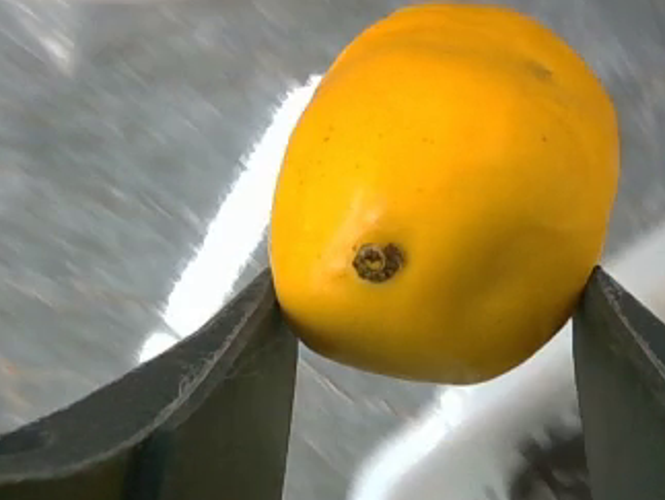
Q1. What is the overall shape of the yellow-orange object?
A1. Rounded and slightly lumpy

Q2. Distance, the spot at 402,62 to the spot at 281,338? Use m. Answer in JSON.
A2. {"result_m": 0.048}

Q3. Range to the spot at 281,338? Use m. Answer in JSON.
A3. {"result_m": 0.132}

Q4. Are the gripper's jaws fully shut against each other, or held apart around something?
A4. Held apart around something

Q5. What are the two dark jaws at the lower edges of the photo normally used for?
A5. They are used for gripping and holding objects.

